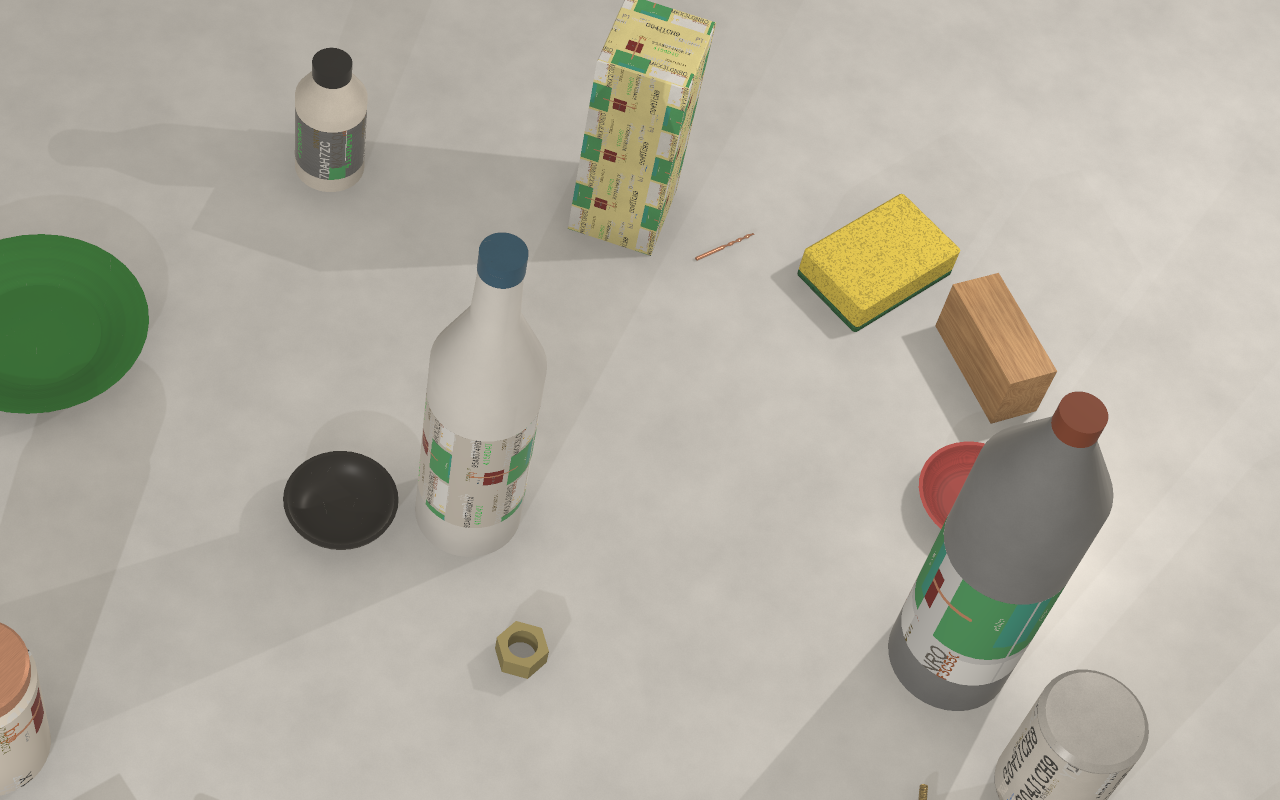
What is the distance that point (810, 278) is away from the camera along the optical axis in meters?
1.66

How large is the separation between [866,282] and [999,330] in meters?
0.11

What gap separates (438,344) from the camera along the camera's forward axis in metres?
1.35

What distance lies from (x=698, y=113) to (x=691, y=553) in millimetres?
426

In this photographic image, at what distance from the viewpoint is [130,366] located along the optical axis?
1516 millimetres

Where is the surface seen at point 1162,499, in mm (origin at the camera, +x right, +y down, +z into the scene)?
(398, 76, 1601)

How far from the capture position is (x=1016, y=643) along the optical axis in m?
1.40

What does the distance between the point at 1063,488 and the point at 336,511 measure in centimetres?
52.2

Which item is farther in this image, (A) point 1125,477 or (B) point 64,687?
(A) point 1125,477

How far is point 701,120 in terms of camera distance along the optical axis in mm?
1755

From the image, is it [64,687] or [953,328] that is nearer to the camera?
[64,687]

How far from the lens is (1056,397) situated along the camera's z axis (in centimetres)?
164.2

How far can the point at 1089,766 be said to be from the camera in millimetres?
1341

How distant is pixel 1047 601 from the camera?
53.39 inches

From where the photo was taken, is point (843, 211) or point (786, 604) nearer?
point (786, 604)

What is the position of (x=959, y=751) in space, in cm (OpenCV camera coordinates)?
(22.1, 24.3, 145.6)

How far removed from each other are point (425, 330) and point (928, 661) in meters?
0.46
